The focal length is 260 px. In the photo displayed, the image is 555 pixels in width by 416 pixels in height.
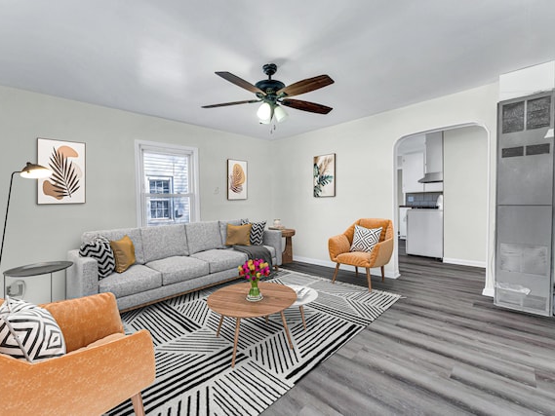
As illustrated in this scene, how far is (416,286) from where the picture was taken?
3.77 meters

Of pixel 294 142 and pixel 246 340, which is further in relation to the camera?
pixel 294 142

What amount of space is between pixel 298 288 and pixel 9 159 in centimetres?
358

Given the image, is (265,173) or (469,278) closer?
(469,278)

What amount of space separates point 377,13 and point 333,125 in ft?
9.68

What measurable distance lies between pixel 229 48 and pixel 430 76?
2223 millimetres

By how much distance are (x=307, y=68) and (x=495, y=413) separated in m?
3.01

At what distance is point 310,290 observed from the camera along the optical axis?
2831 millimetres

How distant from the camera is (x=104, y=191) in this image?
364 centimetres

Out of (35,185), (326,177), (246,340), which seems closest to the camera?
(246,340)

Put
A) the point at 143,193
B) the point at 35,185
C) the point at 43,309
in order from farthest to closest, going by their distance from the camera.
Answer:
the point at 143,193, the point at 35,185, the point at 43,309

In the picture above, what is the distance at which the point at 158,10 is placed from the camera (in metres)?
1.81

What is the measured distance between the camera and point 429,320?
2744 mm

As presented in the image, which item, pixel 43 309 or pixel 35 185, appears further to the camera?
pixel 35 185

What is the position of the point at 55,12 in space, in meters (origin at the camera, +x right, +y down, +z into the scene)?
(-1.55, -1.36, 1.80)

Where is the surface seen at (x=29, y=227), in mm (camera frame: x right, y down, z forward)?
(-2942, 233, 3073)

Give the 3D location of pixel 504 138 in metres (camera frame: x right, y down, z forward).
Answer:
(2.52, -0.77, 2.93)

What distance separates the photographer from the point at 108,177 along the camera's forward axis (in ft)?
12.1

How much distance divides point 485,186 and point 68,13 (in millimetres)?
5955

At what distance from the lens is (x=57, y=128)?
10.6ft

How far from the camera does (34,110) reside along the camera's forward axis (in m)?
3.08

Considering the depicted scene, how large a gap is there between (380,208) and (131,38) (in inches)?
152

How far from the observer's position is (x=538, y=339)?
2.33 meters
